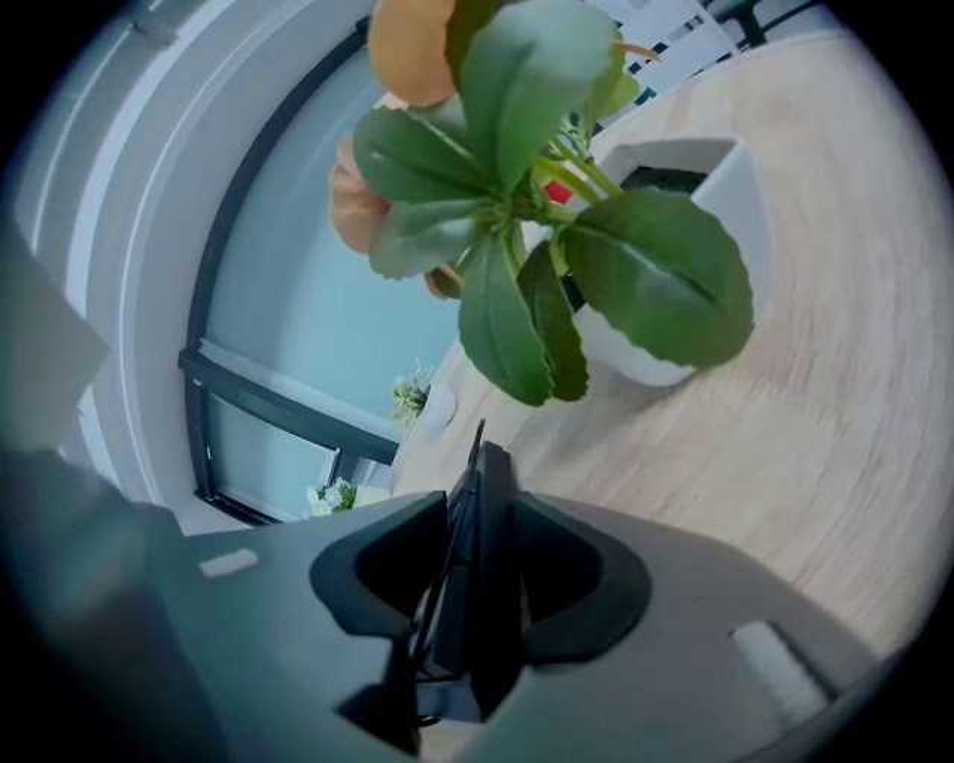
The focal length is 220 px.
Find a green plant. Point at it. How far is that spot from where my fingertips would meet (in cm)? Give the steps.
Where the fingertips would meet: pixel (463, 487), depth ≈ 10.7 cm
Green plant: pixel (409, 394), depth ≈ 29.3 cm
Forward = object depth − fingertip depth = 29.3 − 10.7 = 18.6 cm
Right of the fingertips ≈ -8.4 cm
Down from the fingertips ≈ -3.6 cm
Straight-line distance = √(forward² + right² + down²) = √(18.6² + (-8.4)² + (-3.6)²) = 20.7 cm
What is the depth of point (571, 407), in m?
0.133
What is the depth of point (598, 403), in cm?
11.7
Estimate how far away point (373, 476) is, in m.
0.999
